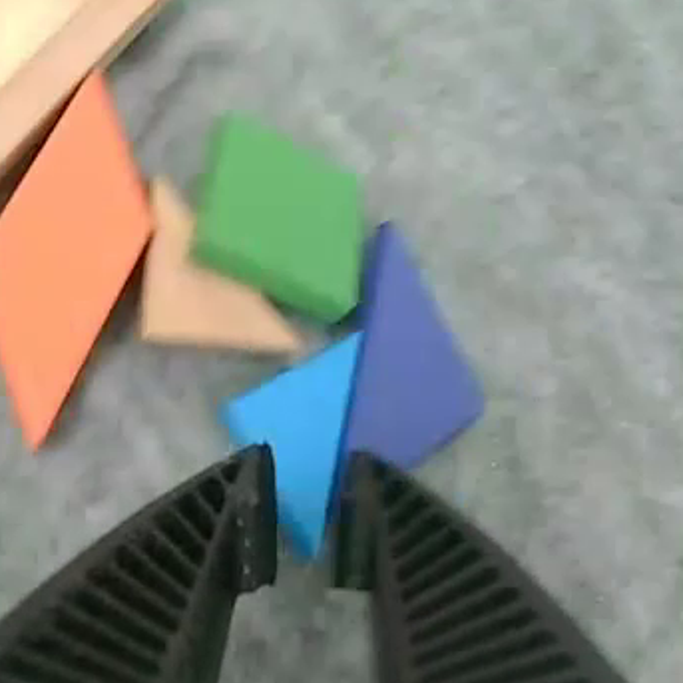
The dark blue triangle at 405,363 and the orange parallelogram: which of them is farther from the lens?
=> The dark blue triangle.
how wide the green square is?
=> 38 mm.
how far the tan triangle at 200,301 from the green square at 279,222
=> 23 mm.
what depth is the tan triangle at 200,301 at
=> 177 mm.
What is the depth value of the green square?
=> 183 mm.
